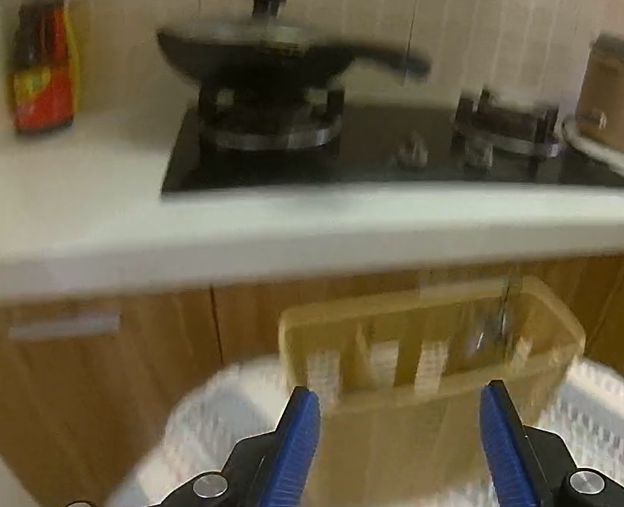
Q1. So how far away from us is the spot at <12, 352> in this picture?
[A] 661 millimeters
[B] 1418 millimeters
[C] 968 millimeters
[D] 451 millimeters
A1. D

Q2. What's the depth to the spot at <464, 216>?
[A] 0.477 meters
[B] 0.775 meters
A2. A

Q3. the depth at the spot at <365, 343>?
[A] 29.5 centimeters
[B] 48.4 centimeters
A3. A

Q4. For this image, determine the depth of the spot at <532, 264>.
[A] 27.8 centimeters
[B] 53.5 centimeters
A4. B

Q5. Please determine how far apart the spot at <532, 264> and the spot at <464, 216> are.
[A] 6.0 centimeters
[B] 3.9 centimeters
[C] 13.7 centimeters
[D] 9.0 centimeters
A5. C

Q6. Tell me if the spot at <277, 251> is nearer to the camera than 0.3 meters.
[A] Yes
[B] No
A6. B

